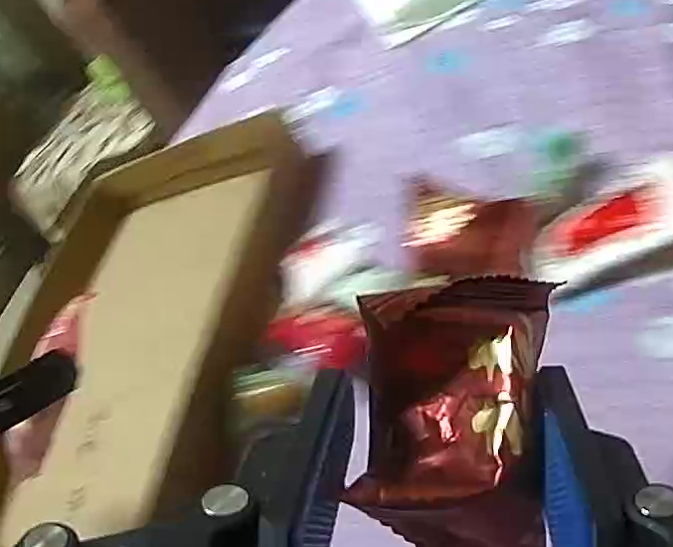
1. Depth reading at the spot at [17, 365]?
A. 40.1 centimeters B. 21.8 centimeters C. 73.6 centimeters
A
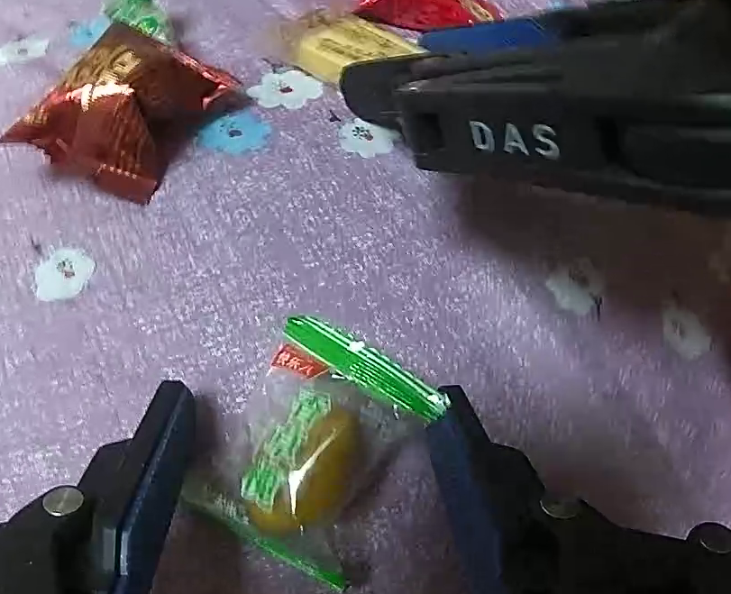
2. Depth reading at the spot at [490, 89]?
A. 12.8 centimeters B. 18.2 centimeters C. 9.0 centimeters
C
